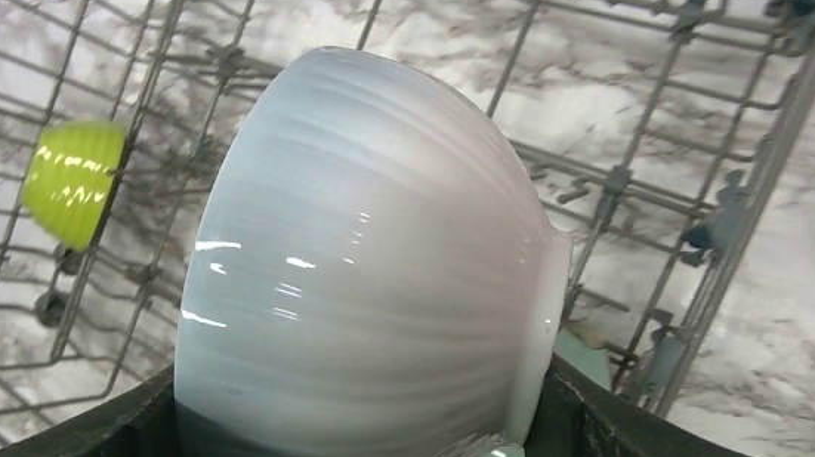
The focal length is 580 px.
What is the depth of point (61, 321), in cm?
51.1
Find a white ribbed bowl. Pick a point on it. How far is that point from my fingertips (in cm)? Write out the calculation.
Where the fingertips would meet: at (378, 355), depth ≈ 14.9 cm
White ribbed bowl: at (377, 275), depth ≈ 9.9 cm
Ahead = object depth − fingertip depth = 9.9 − 14.9 = -5.0 cm
Right of the fingertips ≈ 0.2 cm
Down from the fingertips ≈ -2.0 cm
Straight-line distance = √(ahead² + right² + down²) = √((-5.0)² + 0.2² + (-2.0)²) = 5.4 cm
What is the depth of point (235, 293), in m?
0.098
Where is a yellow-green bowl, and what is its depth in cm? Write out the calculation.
Location: (76, 160)
Edges: (51, 234), (89, 121)
Size in the image = √((89 − 51)² + (234 − 121)²) = 119 px
Real size ≈ 8.6 cm
Depth = focal length × real size / size in the image = 580 × 8.6 / 119 = 41.9 cm
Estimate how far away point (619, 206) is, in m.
0.365
